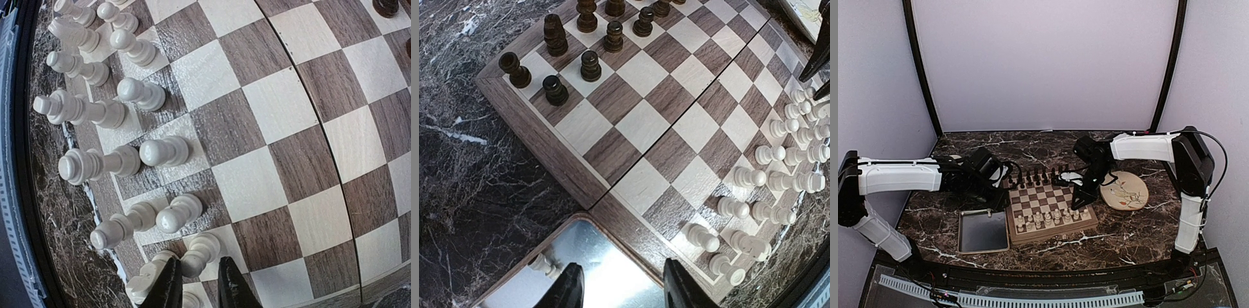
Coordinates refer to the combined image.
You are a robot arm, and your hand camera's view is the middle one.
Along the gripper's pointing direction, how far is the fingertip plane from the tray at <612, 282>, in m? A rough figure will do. It's 0.05 m.
